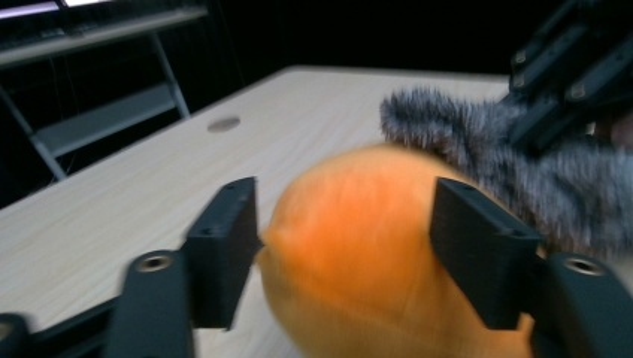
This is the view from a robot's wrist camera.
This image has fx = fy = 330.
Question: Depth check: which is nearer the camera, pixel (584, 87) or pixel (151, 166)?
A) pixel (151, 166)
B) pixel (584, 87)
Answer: B) pixel (584, 87)

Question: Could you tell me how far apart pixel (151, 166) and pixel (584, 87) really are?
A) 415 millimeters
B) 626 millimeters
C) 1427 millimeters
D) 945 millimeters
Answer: A) 415 millimeters

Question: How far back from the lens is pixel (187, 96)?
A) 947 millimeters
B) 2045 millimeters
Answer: B) 2045 millimeters

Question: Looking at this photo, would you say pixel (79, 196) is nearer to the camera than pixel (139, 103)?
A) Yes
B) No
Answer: A) Yes

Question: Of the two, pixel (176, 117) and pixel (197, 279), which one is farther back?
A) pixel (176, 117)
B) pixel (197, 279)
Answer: A) pixel (176, 117)

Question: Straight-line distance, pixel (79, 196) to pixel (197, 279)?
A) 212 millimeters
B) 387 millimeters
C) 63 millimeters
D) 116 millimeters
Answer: B) 387 millimeters

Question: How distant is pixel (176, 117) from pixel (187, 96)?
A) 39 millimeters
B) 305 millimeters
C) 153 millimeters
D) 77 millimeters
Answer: C) 153 millimeters

